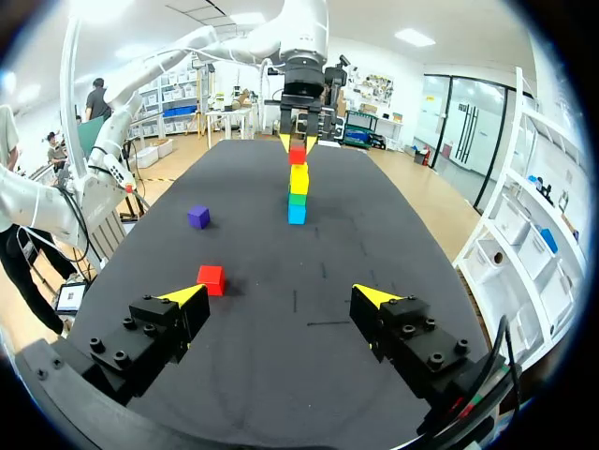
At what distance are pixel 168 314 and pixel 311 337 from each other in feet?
0.650

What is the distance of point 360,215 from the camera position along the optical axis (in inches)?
16.94

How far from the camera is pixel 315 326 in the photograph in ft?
0.724

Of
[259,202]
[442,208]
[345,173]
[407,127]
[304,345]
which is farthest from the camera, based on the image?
[407,127]

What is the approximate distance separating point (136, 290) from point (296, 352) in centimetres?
24.6

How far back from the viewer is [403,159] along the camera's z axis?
3.626 metres

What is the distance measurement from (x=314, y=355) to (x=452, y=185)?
4422 millimetres

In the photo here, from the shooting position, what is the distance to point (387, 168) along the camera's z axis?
9.824 feet

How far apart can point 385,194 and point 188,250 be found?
1.709 ft

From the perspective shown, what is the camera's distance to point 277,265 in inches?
11.74

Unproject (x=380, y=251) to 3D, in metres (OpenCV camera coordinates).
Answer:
(0.174, 0.062, 0.337)

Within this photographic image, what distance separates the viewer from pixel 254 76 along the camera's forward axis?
11.005ft

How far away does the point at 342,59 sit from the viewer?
75.52 inches

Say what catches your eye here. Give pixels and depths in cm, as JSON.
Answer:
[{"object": "small red cube", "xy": [298, 155], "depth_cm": 36.5}]

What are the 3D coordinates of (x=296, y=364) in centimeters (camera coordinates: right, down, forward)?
(1.1, 16.4, 17.9)

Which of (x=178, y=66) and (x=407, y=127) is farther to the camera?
(x=407, y=127)

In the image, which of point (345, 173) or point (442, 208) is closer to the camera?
point (345, 173)

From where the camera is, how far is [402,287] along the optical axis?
0.887 feet
